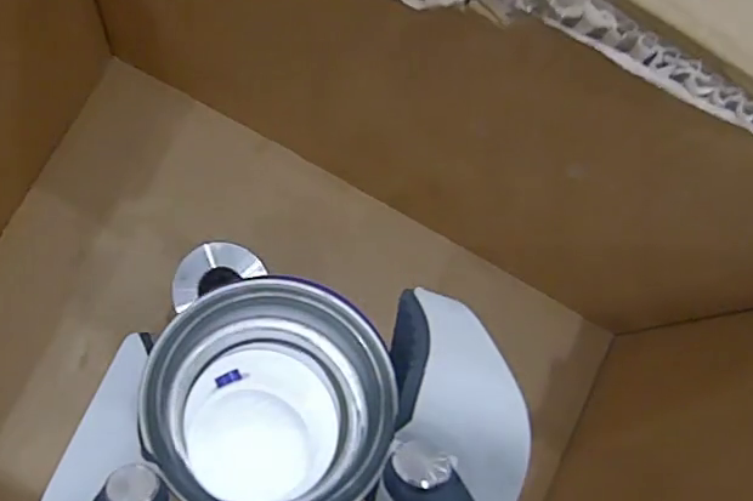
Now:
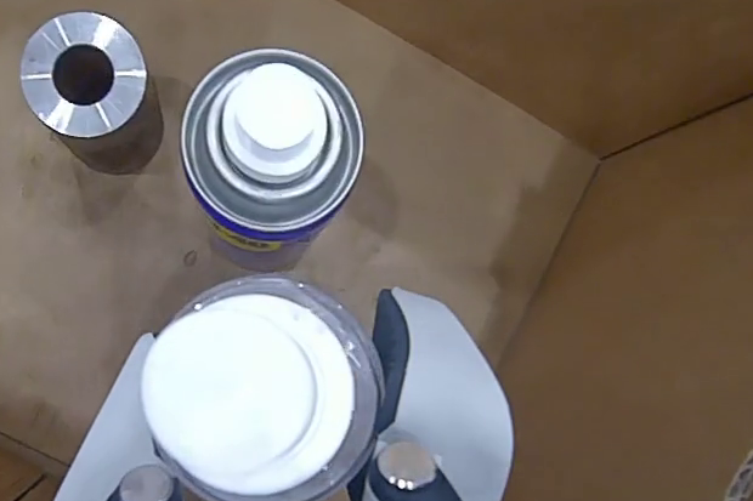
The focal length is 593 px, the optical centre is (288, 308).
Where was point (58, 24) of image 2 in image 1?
[207, 250]
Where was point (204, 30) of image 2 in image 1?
[295, 233]
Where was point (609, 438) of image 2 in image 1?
out of view
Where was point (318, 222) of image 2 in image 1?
hidden
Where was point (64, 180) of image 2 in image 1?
hidden
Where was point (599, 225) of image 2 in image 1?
[620, 396]
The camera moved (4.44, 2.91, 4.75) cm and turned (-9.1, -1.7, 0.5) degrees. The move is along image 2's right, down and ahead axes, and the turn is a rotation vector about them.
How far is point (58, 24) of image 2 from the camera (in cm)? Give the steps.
Same point in image 1: (207, 250)
Lens distortion: too large to triangulate
Depth ≈ 17.8 cm
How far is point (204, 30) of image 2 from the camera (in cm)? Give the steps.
Same point in image 1: (295, 233)
Lens distortion: small
With the camera's turn undone = (295, 233) rotated by (9.1, 1.7, -0.5) degrees = (312, 134)
Parallax in x = 312 − 204 = 108 px
Pixels from centre = 312 − 288 = 24 px
Depth = (focal length × move right − pixels from centre × move ahead) / parallax = (593 × 4.44 − 24 × 4.75) / 108 = (2632.92 − 114) / 108 = 2518.92 / 108 = 23.3 cm
